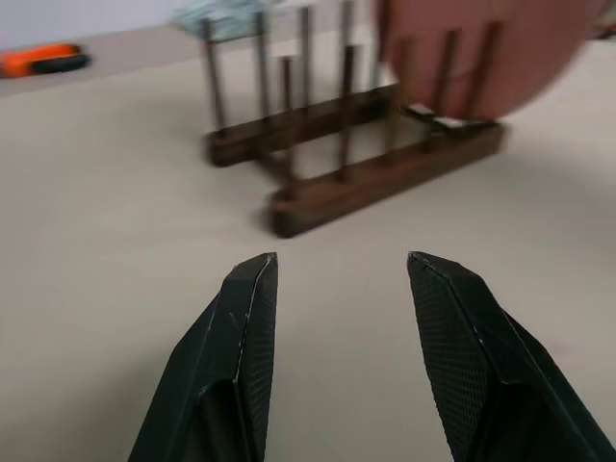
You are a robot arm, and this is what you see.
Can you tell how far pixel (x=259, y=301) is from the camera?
The camera is 78 millimeters from pixel (x=259, y=301).
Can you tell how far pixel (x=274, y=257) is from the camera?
The camera is 101 millimeters from pixel (x=274, y=257).
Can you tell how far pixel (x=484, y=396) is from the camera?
The camera is 62 millimeters from pixel (x=484, y=396).
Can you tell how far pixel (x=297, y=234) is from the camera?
The camera is 224 millimeters from pixel (x=297, y=234).
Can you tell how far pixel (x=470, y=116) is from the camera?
The camera is 280 millimeters from pixel (x=470, y=116).
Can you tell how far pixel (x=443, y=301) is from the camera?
The camera is 79 millimeters from pixel (x=443, y=301).
